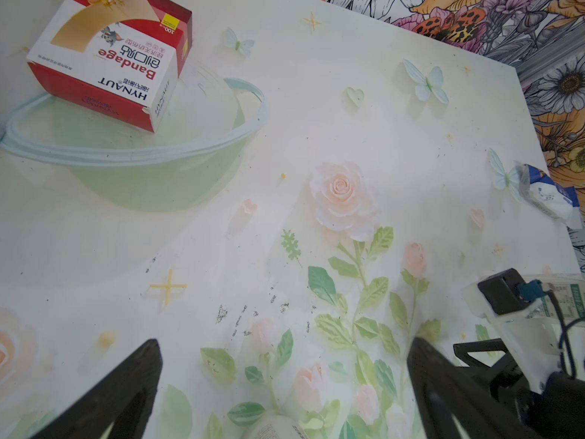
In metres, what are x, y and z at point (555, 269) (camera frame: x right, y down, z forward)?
(0.519, 0.091, 0.510)

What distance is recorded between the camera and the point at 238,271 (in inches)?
11.17

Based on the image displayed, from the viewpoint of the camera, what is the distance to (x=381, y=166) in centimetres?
39.9

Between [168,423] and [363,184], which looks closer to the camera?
[168,423]

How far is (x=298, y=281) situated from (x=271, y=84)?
0.257 m

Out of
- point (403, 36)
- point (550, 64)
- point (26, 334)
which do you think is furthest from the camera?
point (550, 64)

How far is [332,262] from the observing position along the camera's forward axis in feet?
1.083

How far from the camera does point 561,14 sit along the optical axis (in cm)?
52.4

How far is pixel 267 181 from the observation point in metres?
0.321

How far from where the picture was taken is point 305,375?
287 millimetres

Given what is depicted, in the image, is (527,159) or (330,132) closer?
(330,132)

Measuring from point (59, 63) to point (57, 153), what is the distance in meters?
0.078

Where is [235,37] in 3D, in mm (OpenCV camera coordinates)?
(-81, -242, 349)

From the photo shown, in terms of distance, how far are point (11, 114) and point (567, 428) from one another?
552 millimetres

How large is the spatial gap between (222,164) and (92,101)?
0.137 meters

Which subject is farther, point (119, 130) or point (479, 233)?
point (479, 233)

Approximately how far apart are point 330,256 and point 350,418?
17.2 cm

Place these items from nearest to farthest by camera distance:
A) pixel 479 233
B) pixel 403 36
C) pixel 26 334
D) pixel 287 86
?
pixel 26 334 < pixel 287 86 < pixel 479 233 < pixel 403 36

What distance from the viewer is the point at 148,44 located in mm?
253

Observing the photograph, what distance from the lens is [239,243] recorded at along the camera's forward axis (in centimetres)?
29.1

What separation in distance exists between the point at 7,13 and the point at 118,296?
0.983 ft

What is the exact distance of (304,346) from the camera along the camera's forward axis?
0.293m

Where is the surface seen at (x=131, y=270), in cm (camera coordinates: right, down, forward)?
(-15.8, 4.7, 24.6)
